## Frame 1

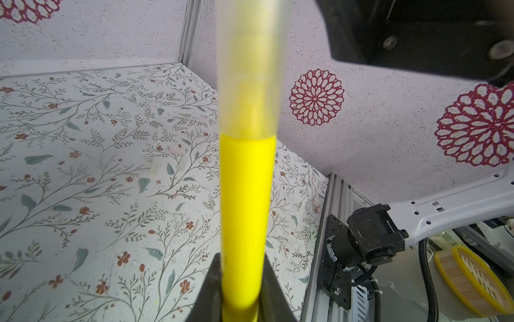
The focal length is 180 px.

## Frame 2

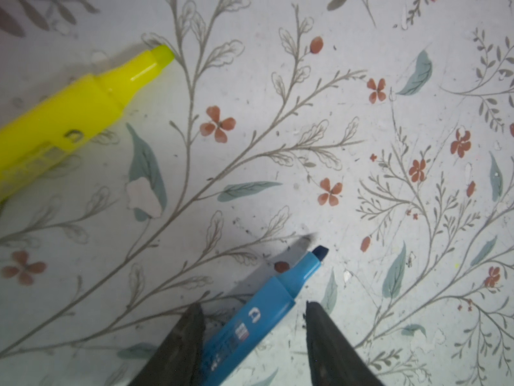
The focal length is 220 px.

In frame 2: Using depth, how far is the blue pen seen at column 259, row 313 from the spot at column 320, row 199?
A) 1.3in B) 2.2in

B)

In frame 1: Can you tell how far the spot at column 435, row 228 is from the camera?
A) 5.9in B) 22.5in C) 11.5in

C)

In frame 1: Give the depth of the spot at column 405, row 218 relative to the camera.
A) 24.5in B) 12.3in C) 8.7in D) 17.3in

B)

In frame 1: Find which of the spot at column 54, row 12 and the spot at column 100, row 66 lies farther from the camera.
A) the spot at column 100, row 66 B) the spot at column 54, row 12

A)

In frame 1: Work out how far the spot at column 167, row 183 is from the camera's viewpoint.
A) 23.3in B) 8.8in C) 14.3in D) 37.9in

C)

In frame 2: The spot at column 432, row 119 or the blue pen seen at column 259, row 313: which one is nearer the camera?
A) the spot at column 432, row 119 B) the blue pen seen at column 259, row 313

B)

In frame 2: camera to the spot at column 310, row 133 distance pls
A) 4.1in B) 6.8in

A)

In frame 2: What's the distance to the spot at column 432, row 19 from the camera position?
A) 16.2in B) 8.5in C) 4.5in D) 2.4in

C)

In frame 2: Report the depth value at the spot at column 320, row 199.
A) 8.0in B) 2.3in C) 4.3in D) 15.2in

C)

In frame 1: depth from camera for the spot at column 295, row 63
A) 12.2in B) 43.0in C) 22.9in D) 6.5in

C)

